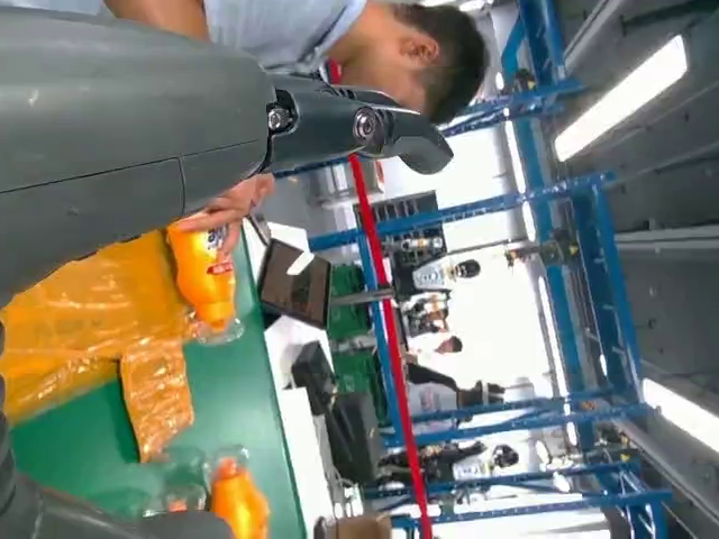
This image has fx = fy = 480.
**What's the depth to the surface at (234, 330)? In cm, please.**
Its depth is about 64.8 cm.

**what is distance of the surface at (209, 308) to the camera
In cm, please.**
It's roughly 61.0 cm from the lens.

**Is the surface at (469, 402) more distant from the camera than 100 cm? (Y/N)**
Y

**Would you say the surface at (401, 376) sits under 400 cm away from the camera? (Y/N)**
Y

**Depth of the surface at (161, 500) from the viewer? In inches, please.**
Looks like 20.0 in.

